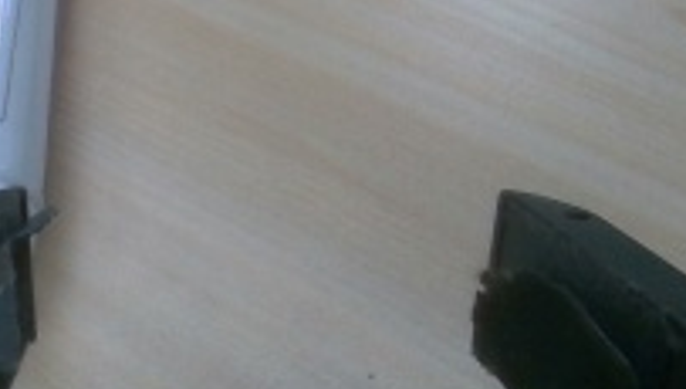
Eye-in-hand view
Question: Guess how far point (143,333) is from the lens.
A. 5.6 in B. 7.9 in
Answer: A.

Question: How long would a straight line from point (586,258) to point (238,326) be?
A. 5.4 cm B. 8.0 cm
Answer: B.

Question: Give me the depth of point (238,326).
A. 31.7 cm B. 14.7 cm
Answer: B.

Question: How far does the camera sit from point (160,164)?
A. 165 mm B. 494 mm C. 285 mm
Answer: A.

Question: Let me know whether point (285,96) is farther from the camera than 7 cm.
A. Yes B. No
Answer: A.

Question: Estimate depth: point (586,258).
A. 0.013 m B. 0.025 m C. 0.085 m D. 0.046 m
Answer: C.

